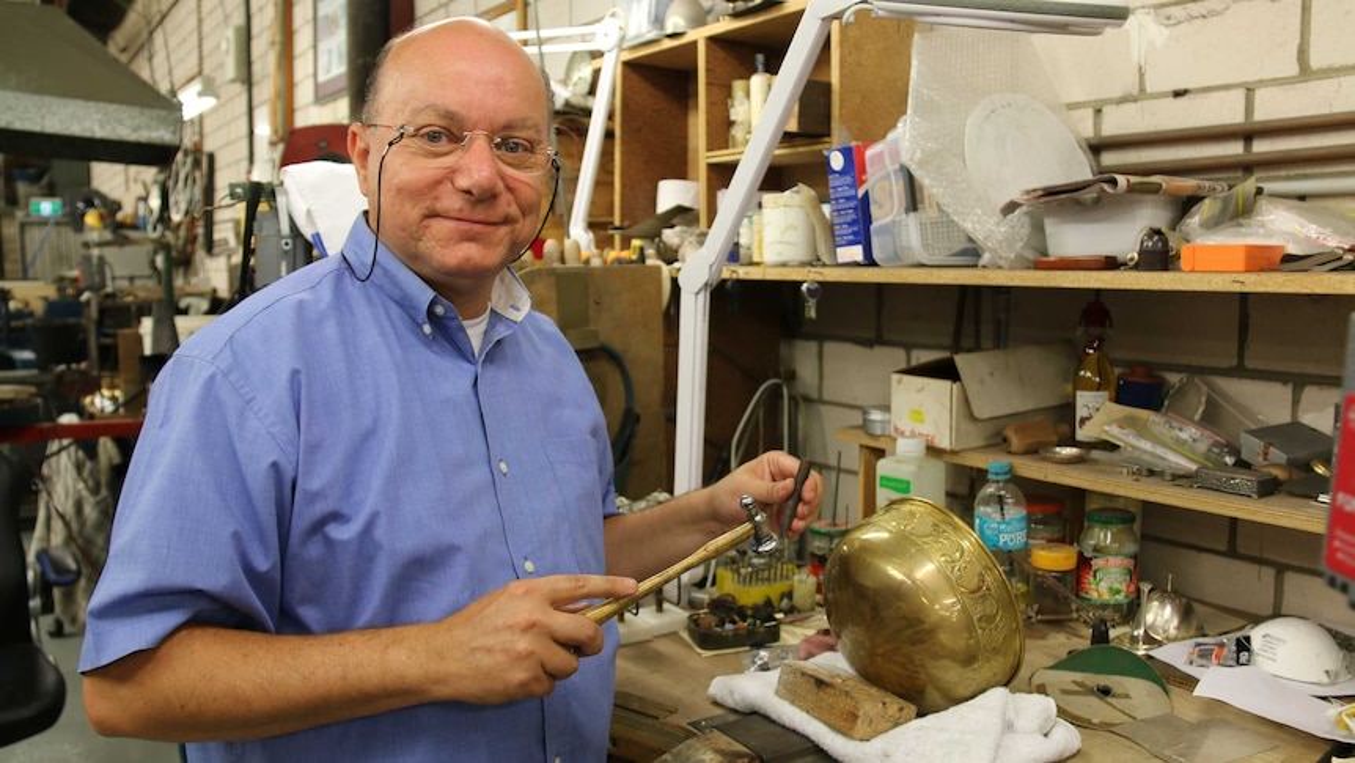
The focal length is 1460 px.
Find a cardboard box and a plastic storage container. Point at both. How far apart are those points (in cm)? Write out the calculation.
Cardboard box: at (980, 394), depth ~ 150.4 cm
Plastic storage container: at (909, 214), depth ~ 148.4 cm
Offset in the image plane ~ 19.7 cm
Depth offset = 150.4 - 148.4 = 2.0 cm
Total distance = sqrt(offset in the image plane**2 + depth offset**2) = sqrt(19.7**2 + 2.0**2) = 19.8 cm
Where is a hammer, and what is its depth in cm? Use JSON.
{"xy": [695, 559], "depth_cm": 109.0}
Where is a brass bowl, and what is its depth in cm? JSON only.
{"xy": [923, 606], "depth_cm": 117.5}
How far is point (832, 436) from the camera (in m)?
1.958
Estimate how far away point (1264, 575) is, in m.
1.465
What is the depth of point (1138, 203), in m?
1.312
